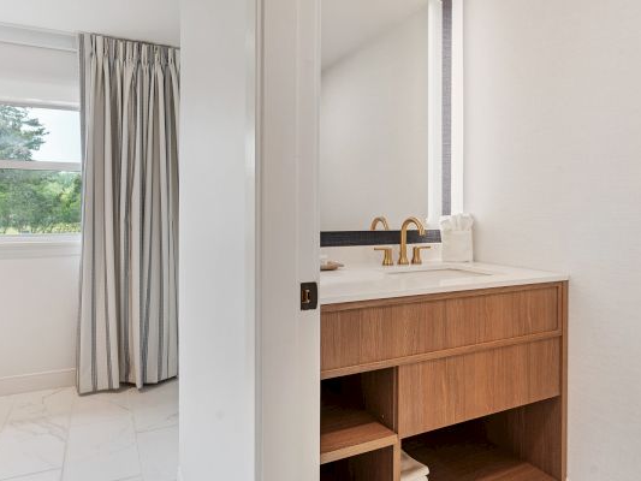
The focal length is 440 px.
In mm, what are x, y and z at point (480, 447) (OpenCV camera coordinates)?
(687, 892, 1886)

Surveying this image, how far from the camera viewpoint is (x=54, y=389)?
2893 millimetres

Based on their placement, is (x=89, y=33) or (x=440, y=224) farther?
(x=89, y=33)

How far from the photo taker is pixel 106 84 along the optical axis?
283 centimetres

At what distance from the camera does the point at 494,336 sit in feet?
4.89

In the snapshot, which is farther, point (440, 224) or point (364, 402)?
point (440, 224)

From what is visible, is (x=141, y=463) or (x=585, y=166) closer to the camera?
(x=585, y=166)

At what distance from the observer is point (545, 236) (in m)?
1.70

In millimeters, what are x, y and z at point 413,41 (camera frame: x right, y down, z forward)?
(453, -975, 2145)

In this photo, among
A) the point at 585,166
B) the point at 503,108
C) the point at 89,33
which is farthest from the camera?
the point at 89,33

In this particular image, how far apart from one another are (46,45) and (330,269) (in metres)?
2.52

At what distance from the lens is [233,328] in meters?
1.15

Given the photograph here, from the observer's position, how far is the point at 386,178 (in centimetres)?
207

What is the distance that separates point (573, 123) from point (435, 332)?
3.05 ft

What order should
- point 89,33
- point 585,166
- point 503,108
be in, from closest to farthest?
point 585,166
point 503,108
point 89,33

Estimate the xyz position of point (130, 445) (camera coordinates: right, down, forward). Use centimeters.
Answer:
(-96, 103, 219)

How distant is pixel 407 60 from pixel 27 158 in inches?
101

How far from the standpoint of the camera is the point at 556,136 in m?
1.65

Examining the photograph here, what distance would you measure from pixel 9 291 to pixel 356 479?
256 centimetres

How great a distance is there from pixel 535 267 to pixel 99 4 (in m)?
2.63

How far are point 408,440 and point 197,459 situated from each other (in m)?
0.93

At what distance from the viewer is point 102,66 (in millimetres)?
2826

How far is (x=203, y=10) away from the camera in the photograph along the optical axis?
4.60ft
